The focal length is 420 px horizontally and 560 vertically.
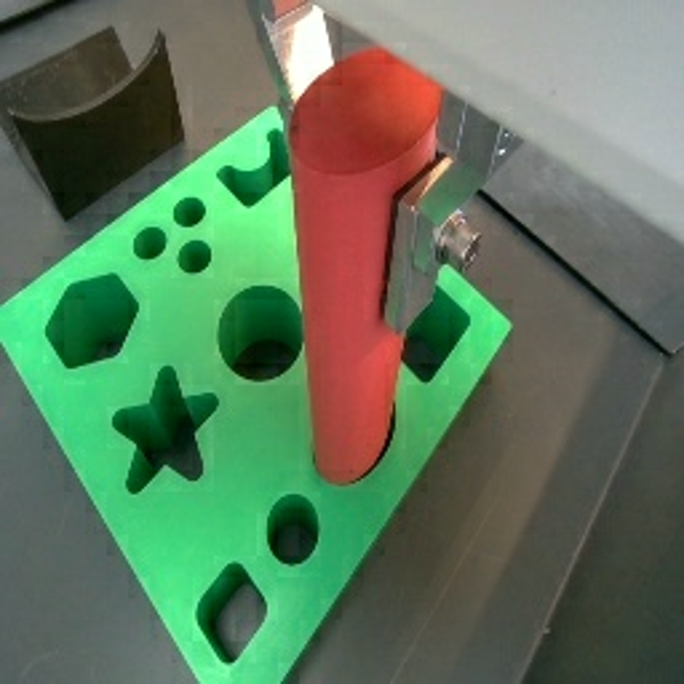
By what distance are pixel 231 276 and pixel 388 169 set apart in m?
0.178

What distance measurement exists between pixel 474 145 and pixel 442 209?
0.048ft

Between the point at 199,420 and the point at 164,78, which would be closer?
the point at 199,420

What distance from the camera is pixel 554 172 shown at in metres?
0.356

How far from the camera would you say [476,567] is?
10.06 inches

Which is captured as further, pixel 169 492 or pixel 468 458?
pixel 468 458

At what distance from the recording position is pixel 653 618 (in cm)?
19.8

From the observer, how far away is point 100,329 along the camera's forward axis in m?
0.289

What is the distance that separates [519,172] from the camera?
36.9 centimetres

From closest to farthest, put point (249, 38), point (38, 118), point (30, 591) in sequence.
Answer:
point (30, 591), point (38, 118), point (249, 38)

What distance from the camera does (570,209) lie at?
0.352m

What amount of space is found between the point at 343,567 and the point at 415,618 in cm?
6.8

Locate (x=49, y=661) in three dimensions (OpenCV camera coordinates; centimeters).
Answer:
(-15.3, 12.7, 22.2)

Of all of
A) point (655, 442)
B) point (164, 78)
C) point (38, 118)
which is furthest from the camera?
point (164, 78)

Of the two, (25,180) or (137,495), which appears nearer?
(137,495)

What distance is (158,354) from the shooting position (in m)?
0.244

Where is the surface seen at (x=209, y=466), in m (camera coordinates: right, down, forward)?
(-0.066, 0.048, 0.220)

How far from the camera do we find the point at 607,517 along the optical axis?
26.5 centimetres

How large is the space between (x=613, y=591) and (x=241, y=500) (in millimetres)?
203

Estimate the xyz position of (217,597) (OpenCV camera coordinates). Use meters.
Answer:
(-0.060, 0.098, 0.215)

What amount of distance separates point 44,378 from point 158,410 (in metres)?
0.063

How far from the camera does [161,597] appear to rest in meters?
0.194

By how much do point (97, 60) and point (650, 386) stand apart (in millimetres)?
520
